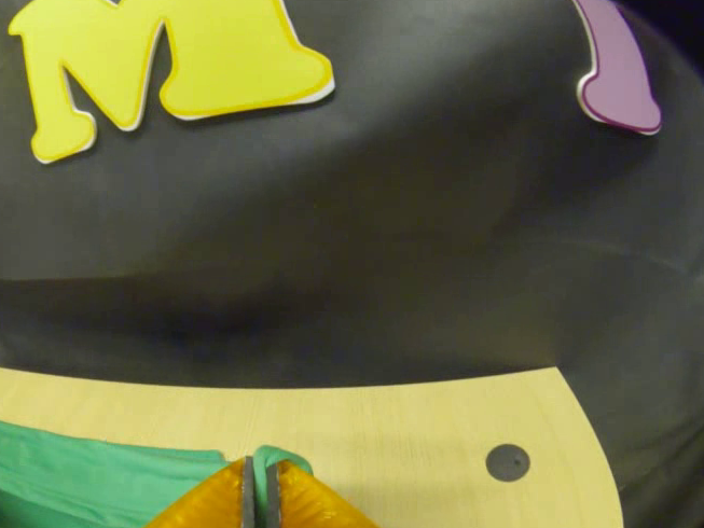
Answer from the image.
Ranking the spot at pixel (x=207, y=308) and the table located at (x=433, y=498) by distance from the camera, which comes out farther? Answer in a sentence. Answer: Looking at the spot at pixel (x=207, y=308) and the table located at (x=433, y=498), the one further back is the spot at pixel (x=207, y=308).
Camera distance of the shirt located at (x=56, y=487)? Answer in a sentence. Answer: The distance from the camera to the shirt located at (x=56, y=487) is 185 millimetres.
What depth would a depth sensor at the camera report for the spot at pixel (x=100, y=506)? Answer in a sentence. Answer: From the look of it, the spot at pixel (x=100, y=506) is 186 millimetres from the camera.
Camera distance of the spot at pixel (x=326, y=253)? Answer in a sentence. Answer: The camera sees the spot at pixel (x=326, y=253) at a depth of 336 millimetres.
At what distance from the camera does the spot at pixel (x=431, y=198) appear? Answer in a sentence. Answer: The range from the camera to the spot at pixel (x=431, y=198) is 308 millimetres.
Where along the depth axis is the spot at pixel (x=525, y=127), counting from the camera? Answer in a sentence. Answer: The range from the camera to the spot at pixel (x=525, y=127) is 264 millimetres.
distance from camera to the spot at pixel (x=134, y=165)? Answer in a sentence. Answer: The spot at pixel (x=134, y=165) sits 274 millimetres from the camera.
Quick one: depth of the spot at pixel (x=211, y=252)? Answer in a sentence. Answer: The depth at the spot at pixel (x=211, y=252) is 327 millimetres.
